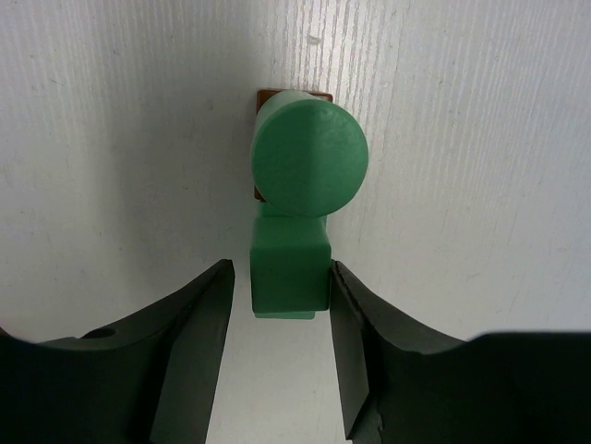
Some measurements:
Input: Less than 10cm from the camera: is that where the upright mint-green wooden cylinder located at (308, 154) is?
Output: yes
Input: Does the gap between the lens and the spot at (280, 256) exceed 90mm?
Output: yes
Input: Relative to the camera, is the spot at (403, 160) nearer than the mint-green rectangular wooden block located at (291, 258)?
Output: no
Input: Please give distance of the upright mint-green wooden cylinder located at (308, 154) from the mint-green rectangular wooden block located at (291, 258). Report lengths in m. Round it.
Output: Looks like 0.05m.
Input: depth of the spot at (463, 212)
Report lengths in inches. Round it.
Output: 8in.
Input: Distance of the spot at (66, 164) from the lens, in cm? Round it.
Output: That's 17cm.
